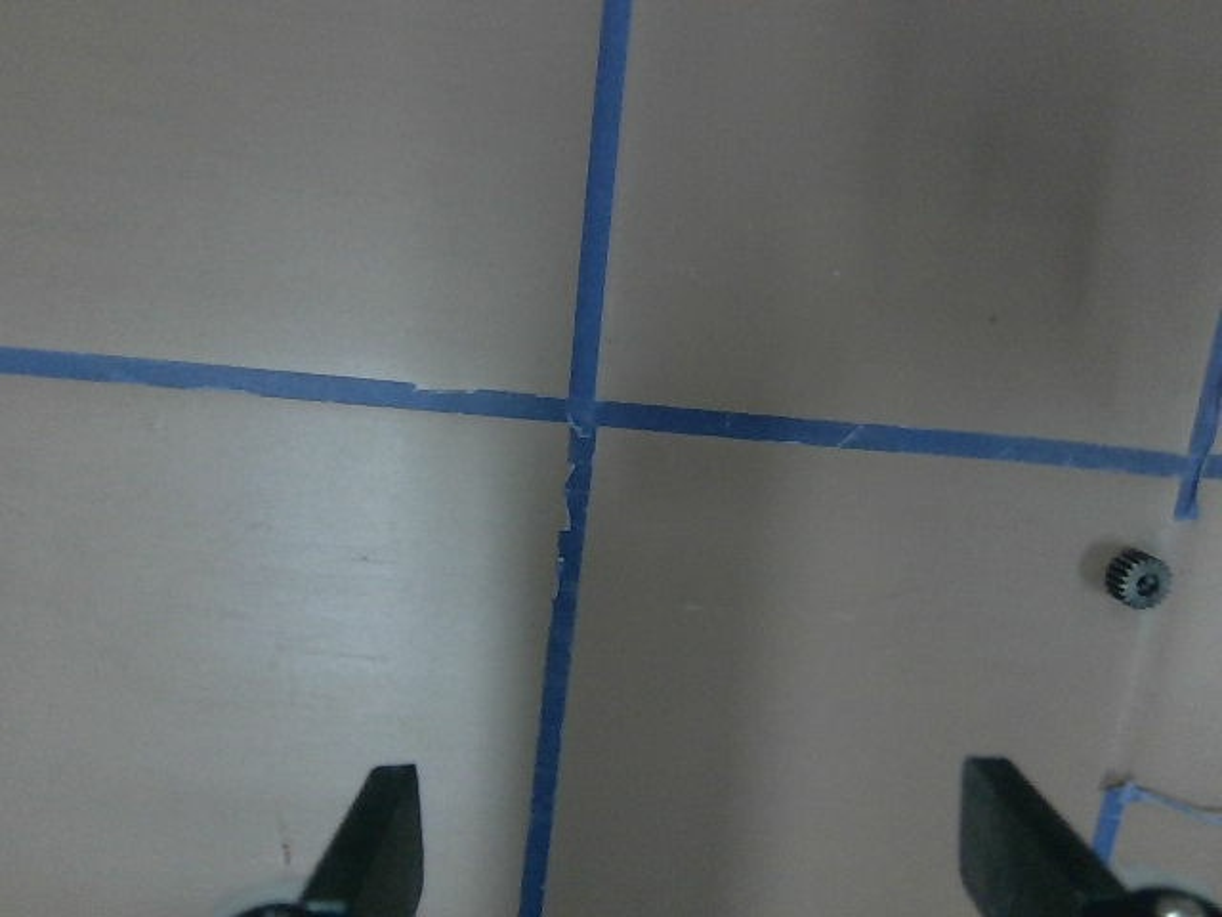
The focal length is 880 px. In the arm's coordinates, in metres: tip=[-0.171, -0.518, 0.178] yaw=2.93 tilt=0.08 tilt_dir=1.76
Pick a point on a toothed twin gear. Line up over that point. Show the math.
Toothed twin gear: pixel (1138, 577)
Where the gripper would land: (632, 523)
Error right in the picture ≈ 0.200 m
Error up in the picture ≈ -0.025 m
Picture right, in the arm's axes = (cos(yaw), sin(yaw)) = (cos(2.93), sin(2.93)) = (-0.978, 0.210)
Picture up, in the arm's axes = (-sin(yaw), cos(yaw)) = (-0.210, -0.978)
Move = error right × picture right + error up × picture up = 0.200 × (-0.978, 0.210) + (-0.025) × (-0.210, -0.978) = (-0.190, 0.066) m
Goal = tip + move = (-0.171, -0.518) + (-0.190, 0.066) = (-0.361, -0.452) m
Distance to move = √((-0.190)² + 0.066²) = 0.201 m
Lined up to begin with (within 0.02 m)? 0.201 ≥ 0.02, so no
